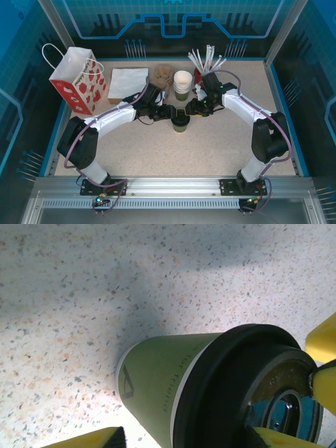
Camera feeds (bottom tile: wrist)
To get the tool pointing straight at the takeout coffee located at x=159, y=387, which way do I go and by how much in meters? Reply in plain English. Shift 0.012 metres left and 0.005 metres up.
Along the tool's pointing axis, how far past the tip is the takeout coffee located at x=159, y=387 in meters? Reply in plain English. About 0.026 metres, forward only.
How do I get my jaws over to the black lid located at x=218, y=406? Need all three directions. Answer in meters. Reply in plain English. Travel 0.013 metres right, 0.013 metres up and 0.003 metres forward.
